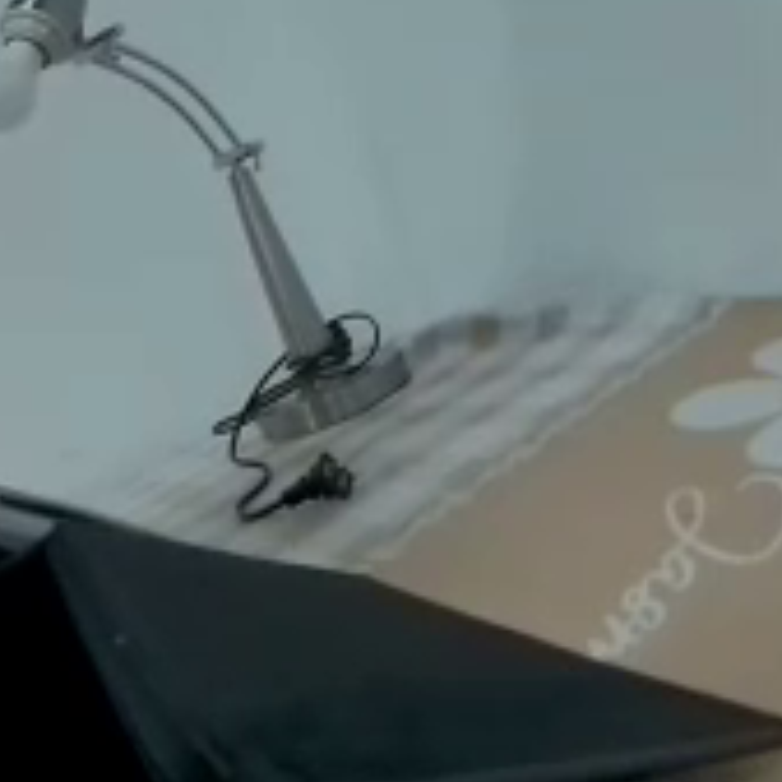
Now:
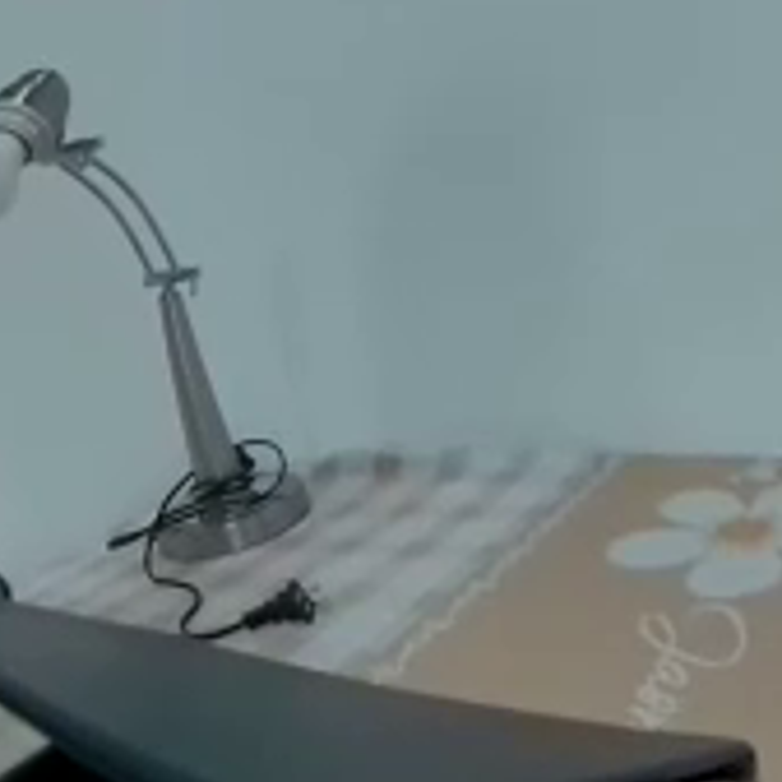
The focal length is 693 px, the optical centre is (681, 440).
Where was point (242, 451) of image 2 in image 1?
[337, 326]
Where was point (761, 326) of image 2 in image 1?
out of view
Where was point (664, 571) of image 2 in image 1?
[728, 432]
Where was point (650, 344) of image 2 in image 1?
[753, 162]
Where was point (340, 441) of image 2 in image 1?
[449, 305]
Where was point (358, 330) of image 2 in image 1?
[452, 189]
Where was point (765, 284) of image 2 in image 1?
out of view
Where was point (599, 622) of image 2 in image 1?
[626, 496]
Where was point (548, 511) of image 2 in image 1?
[630, 365]
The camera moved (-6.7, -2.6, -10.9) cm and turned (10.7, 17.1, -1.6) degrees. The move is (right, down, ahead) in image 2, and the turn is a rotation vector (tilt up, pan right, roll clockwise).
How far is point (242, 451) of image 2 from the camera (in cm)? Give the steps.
Same point in image 1: (337, 326)
Lens distortion: too large to triangulate
Depth by eye ~ 61.9 cm
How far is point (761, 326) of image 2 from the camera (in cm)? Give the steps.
Same point in image 1: out of view, so can't triangulate
Depth by eye ~ 60.6 cm
